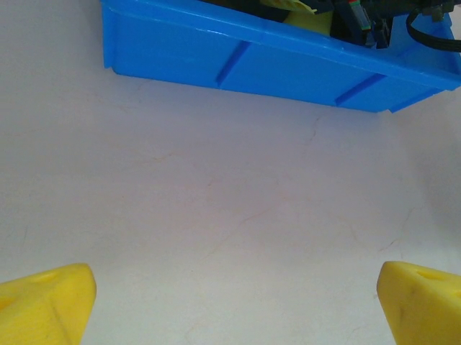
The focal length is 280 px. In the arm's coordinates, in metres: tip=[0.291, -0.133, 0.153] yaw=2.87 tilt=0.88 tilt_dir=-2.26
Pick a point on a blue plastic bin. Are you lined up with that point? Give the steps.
Blue plastic bin: pixel (194, 42)
Going straight down, the gripper lands at: (156, 273)
Error right in the image ~ 0.001 m
Error up in the image ~ 0.155 m
Image right, in the arm's axes = (cos(yaw), sin(yaw)) = (cos(2.87), sin(2.87)) = (-0.963, 0.268)
Image up, in the arm's axes = (-sin(yaw), cos(yaw)) = (-0.268, -0.963)
Move = error right * image right + error up * image up = 0.001 * (-0.963, 0.268) + 0.155 * (-0.268, -0.963) = (-0.043, -0.149) m
New position = tip + move = (0.291, -0.133) + (-0.043, -0.149) = (0.248, -0.282) m
Distance to move = sqrt((-0.043)**2 + (-0.149)**2) = 0.155 m
Lined up (within 0.02 m)? 0.155 >= 0.02, so no
